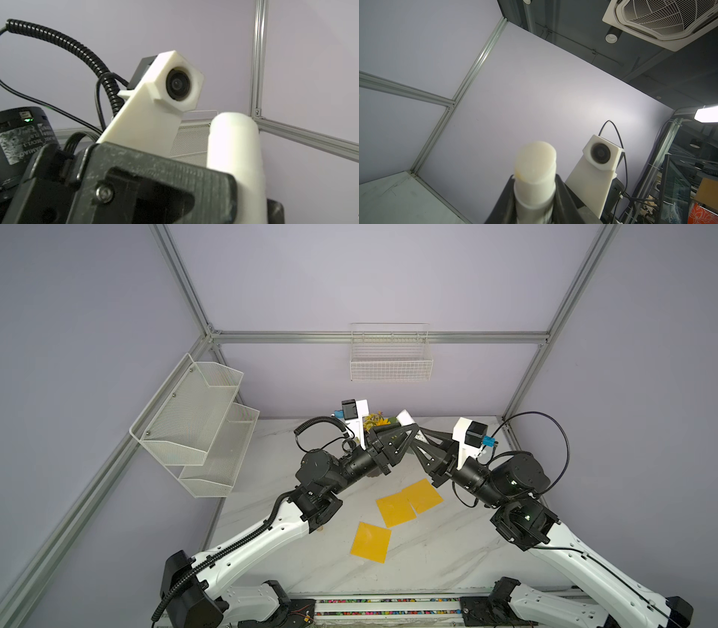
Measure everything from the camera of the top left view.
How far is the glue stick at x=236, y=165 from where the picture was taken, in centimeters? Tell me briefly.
The camera is separated from the glue stick at x=236, y=165 by 8.6 centimeters.
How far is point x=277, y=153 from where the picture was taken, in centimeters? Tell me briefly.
The camera is separated from point x=277, y=153 by 79.1 centimeters.
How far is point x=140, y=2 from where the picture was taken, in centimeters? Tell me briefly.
The camera is separated from point x=140, y=2 by 69.6 centimeters.
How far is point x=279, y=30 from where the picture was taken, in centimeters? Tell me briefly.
The camera is separated from point x=279, y=30 by 76.5 centimeters.
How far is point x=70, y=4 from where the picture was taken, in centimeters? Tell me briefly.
The camera is separated from point x=70, y=4 by 64.6 centimeters.
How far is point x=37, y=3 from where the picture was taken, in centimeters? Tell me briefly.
The camera is separated from point x=37, y=3 by 62.5 centimeters.
